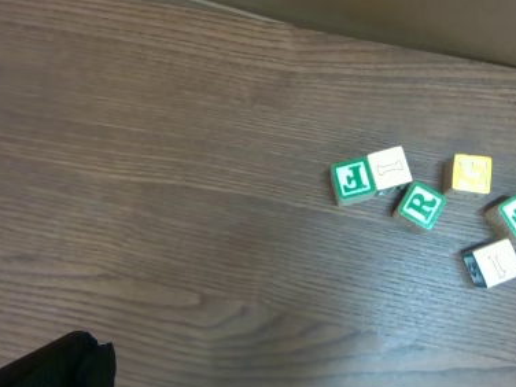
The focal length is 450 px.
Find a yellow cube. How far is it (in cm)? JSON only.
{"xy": [468, 168], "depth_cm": 35.6}
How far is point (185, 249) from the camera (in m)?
0.38
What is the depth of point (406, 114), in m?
0.40
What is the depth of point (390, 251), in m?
0.38
